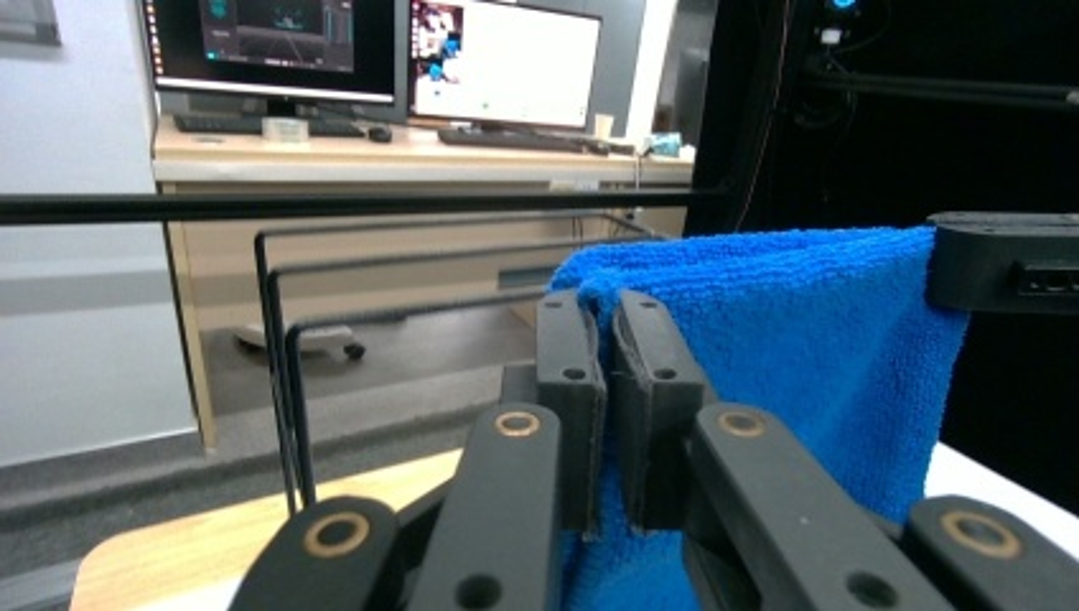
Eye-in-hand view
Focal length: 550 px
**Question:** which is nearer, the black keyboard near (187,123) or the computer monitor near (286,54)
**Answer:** black keyboard

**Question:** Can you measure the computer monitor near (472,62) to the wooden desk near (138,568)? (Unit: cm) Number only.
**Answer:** 157.3

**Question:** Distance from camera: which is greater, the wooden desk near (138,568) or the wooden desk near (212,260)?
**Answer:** wooden desk near (212,260)

